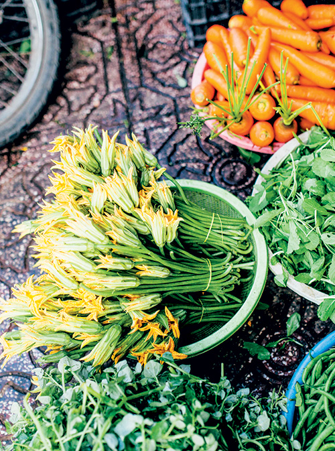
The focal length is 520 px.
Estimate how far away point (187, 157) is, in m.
1.337
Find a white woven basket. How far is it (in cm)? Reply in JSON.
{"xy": [279, 267], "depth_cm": 99.9}
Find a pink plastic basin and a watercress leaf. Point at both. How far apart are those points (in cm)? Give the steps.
Pink plastic basin: pixel (226, 133), depth ≈ 118.1 cm
Watercress leaf: pixel (293, 238), depth ≈ 95.0 cm
Offset in the image plane ≈ 24.8 cm
Depth offset = 118.1 − 95.0 = 23.1 cm
Distance = √(offset in the image plane² + depth offset²) = √(24.8² + 23.1²) = 33.9 cm
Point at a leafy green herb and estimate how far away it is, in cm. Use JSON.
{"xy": [257, 350], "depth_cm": 112.1}
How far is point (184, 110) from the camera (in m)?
1.379
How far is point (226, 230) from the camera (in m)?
1.012
